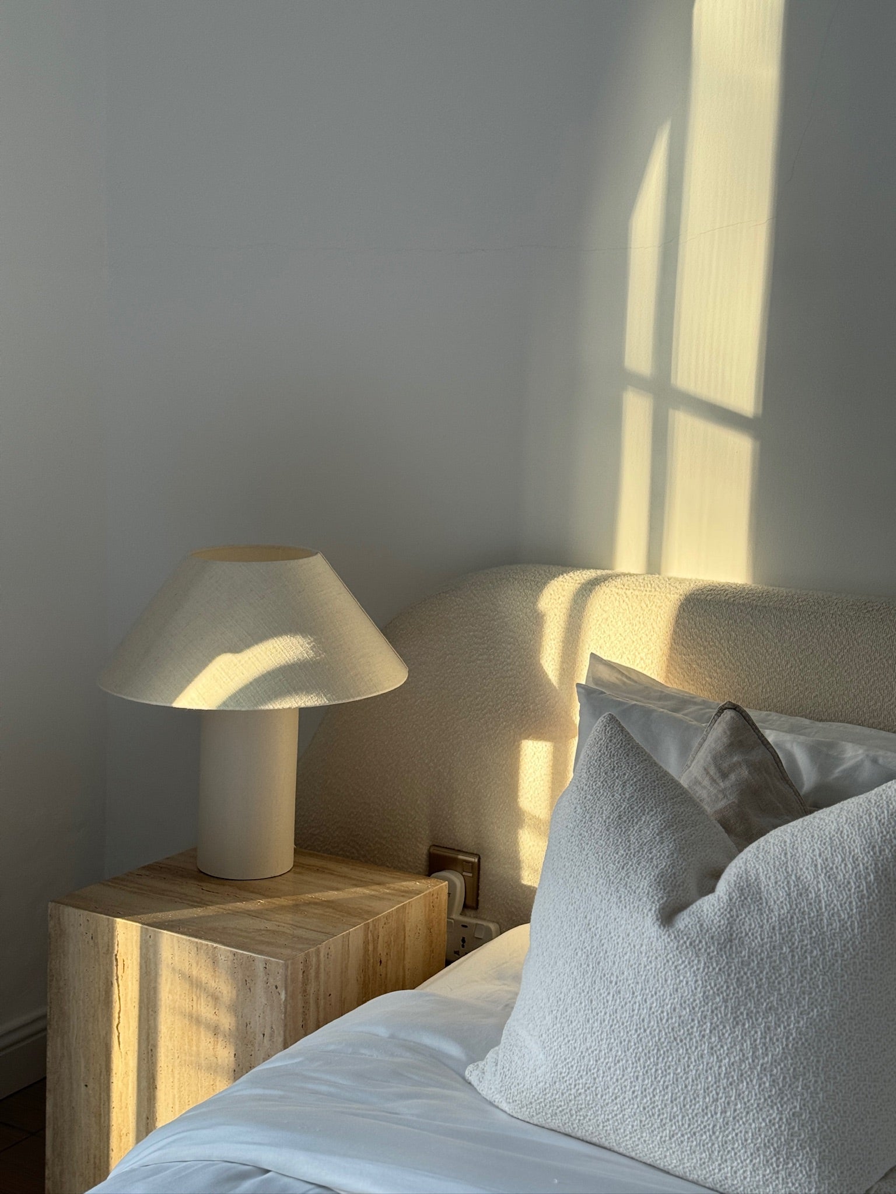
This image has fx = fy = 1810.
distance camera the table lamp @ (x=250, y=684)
2146 millimetres

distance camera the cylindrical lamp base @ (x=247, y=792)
2278 millimetres

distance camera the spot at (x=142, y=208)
2715 millimetres

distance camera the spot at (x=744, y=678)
2214 millimetres

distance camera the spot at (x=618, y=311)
2358 millimetres

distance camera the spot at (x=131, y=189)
2722 millimetres

